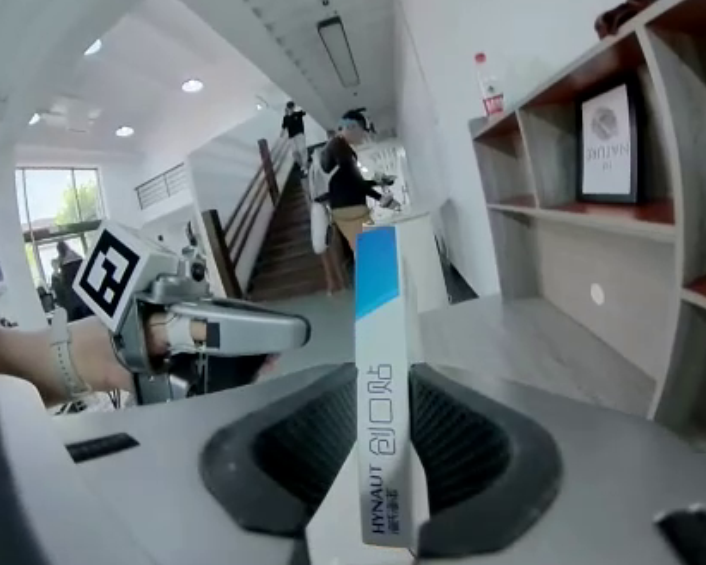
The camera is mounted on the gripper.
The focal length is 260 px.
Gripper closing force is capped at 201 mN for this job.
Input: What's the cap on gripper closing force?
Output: The closing force is capped at 201 mN.
Input: Can you see whether the box at (377,407) or the point at (590,363) is farther from the camera? Return JSON.
Output: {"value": "point at (590,363)"}
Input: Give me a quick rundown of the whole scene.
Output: It's a bright indoor space with white walls, a staircase at the back, and a shelf unit on the right holding a framed sign and a bottle. A slim white and blue carton is upright between the gripper's jaws in the foreground, and another hand-worn gripper with a black and white marker is on the left. A few people are in the background, including one on the stairs.
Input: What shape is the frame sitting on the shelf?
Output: Rectangular
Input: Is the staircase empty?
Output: No, someone's on it.
